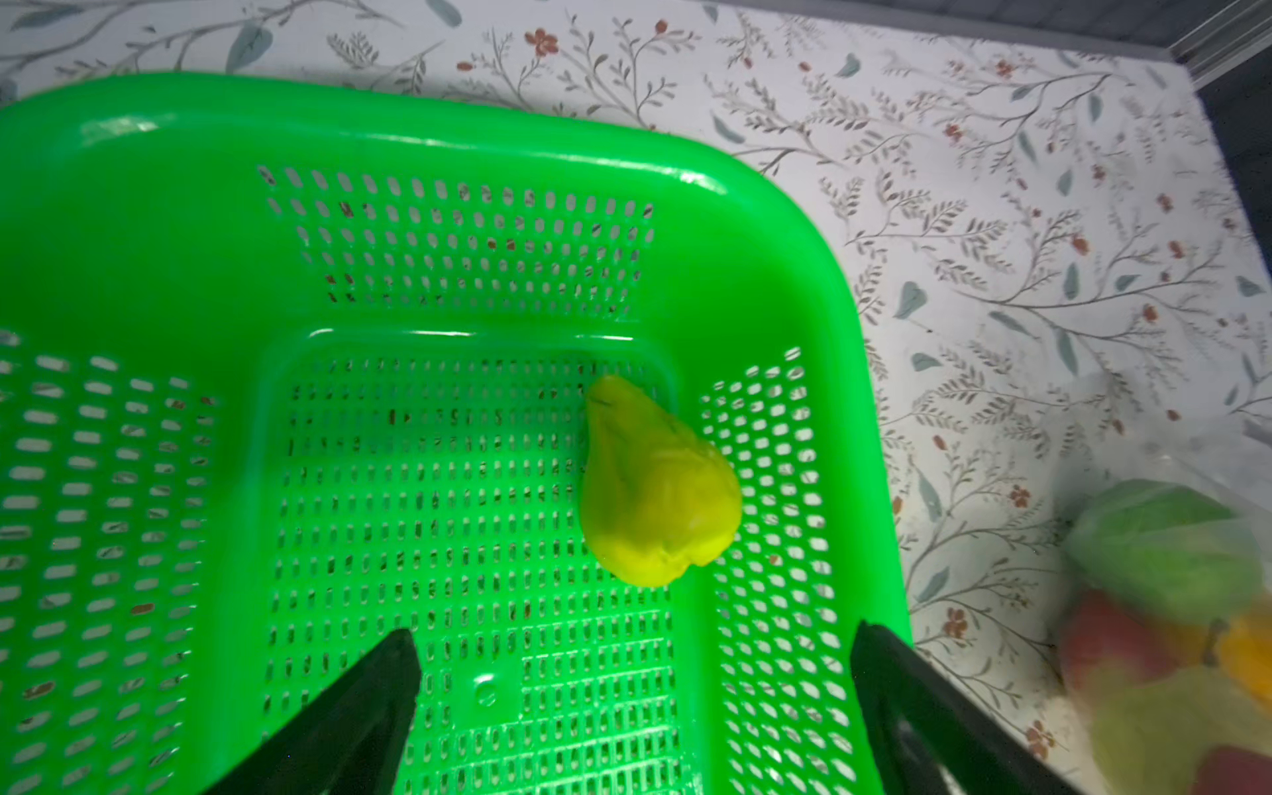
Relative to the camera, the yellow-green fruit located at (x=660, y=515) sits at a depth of 15.8 cm.
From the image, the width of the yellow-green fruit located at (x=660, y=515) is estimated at 6.3 cm.
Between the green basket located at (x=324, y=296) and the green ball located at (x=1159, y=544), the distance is 41.4 cm.
